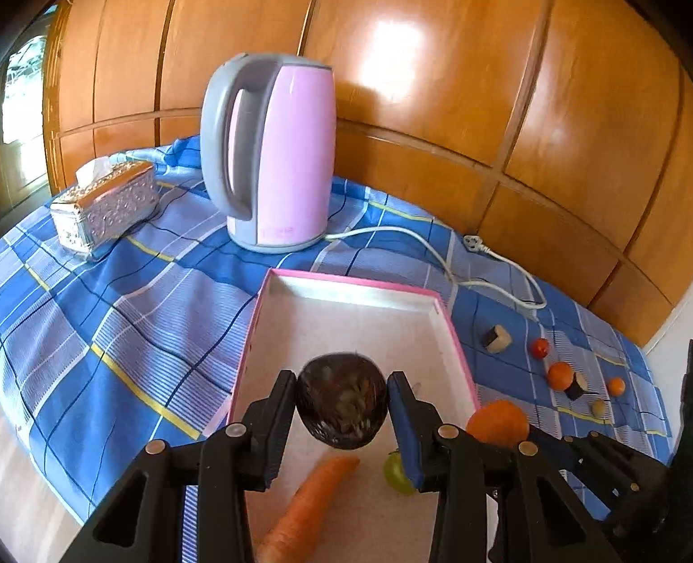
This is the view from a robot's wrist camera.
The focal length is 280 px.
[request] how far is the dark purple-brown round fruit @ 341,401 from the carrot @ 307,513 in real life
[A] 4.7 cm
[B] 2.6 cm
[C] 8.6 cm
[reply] C
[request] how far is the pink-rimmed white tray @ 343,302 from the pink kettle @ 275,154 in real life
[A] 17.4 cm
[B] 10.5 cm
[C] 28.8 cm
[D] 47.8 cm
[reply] A
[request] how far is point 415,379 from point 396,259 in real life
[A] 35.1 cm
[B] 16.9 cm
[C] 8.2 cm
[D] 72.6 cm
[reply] B
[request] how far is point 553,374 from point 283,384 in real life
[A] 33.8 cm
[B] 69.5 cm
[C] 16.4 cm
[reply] A
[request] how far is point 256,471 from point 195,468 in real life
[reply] 2.0 cm
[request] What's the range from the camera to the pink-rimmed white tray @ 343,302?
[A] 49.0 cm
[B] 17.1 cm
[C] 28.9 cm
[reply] C
